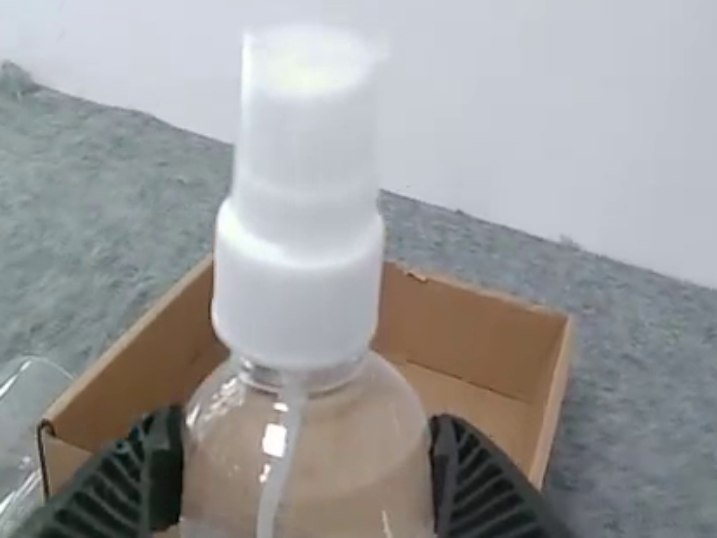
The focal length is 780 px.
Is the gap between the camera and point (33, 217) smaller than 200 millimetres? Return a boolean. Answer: false
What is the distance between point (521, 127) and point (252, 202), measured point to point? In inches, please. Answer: Best guess: 16.1 inches.
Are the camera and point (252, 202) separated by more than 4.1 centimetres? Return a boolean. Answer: true
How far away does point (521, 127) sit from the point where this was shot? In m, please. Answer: Somewhere near 0.476 metres.
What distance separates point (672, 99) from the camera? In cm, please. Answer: That's 44.0 centimetres.
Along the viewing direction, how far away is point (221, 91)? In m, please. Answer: I'd say 0.533 metres.
